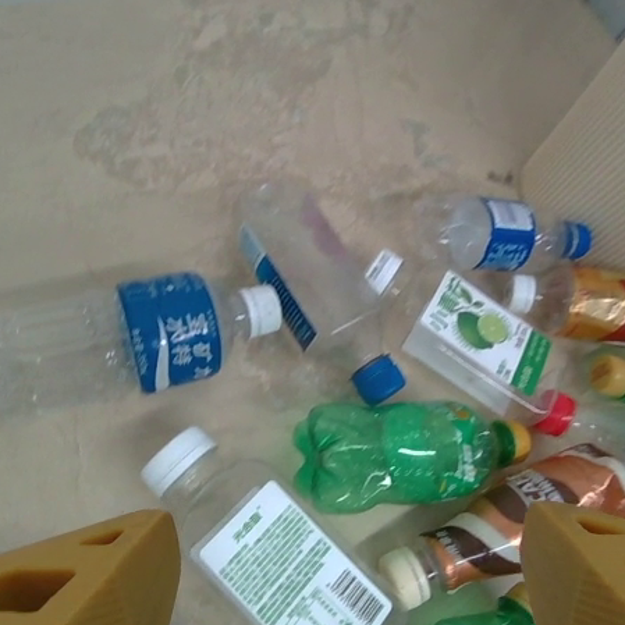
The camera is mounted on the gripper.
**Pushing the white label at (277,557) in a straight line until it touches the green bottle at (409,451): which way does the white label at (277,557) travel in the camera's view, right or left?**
Right

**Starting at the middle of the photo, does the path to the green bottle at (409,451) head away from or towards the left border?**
Away from

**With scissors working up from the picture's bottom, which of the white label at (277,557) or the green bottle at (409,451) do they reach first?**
The white label

